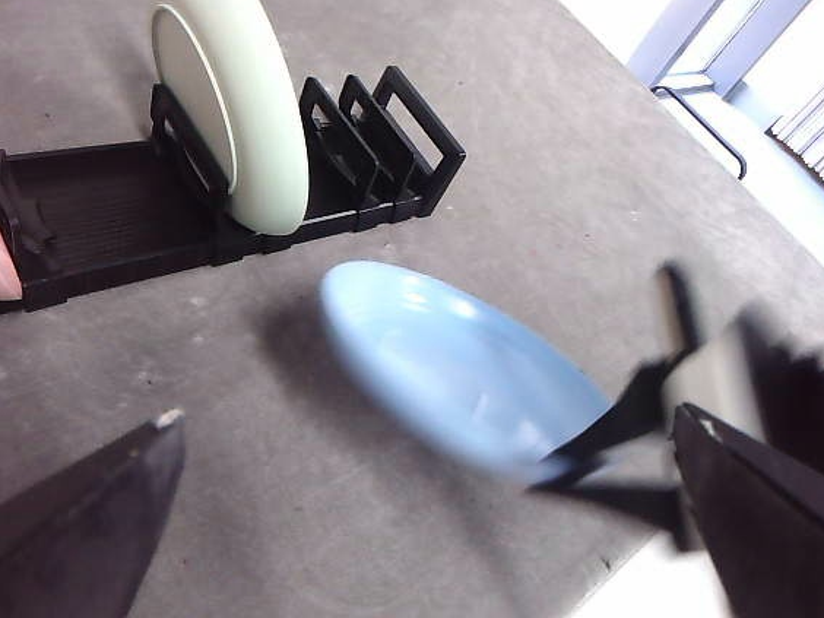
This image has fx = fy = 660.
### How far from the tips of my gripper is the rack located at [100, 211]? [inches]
Measured from the fingertips, the rack located at [100, 211] is 16.8 inches away.

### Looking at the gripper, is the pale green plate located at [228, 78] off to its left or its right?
To grasp the pale green plate located at [228, 78], the jaws have to slide left.

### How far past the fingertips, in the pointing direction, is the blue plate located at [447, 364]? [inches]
Along where the gripper points, the separation between its tips and the blue plate located at [447, 364] is 11.3 inches.

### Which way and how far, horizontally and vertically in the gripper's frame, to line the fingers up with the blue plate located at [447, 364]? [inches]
The alignment correction needed for the blue plate located at [447, 364] in the tool frame is 0.4 inches right and 5.7 inches down.

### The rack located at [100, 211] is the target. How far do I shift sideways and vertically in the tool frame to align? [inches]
The alignment correction needed for the rack located at [100, 211] in the gripper frame is 9.3 inches left and 2.2 inches down.

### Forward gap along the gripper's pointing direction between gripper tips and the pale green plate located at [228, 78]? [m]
The forward offset of the pale green plate located at [228, 78] from the gripper's fingertips along the gripper's axis is 0.273 metres.

